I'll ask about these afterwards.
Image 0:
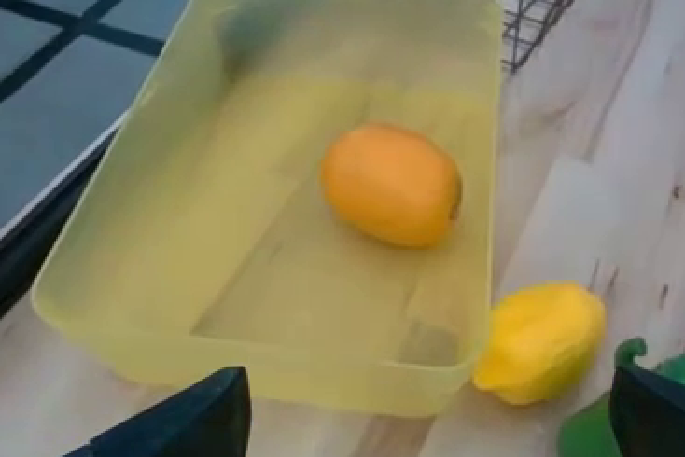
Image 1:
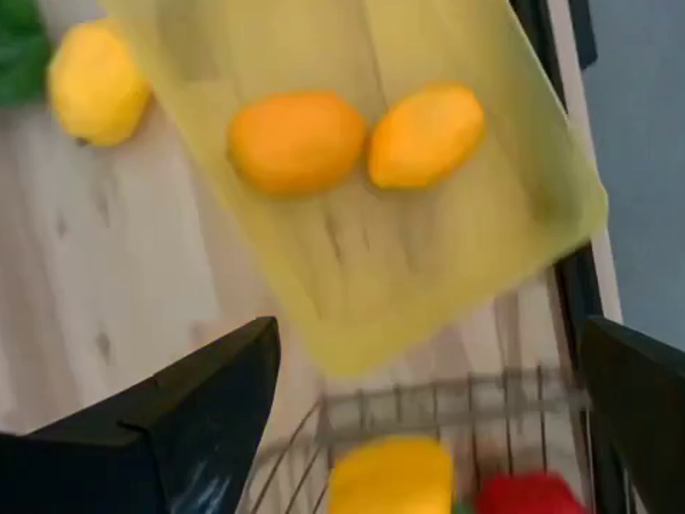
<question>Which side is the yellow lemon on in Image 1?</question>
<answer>left</answer>
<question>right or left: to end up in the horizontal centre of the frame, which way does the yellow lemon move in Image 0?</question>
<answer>left</answer>
